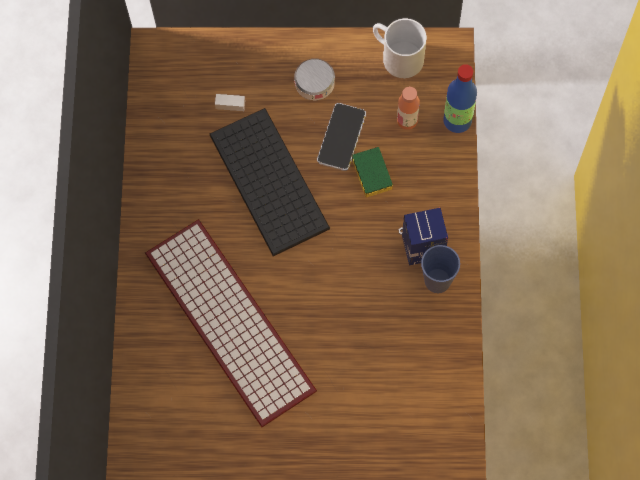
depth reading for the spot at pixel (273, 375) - 3.0 m
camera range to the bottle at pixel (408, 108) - 3.1 m
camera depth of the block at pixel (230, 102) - 3.2 m
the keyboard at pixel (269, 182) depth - 3.2 m
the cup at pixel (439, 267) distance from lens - 3.1 m
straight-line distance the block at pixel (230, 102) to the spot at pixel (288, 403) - 0.7 m
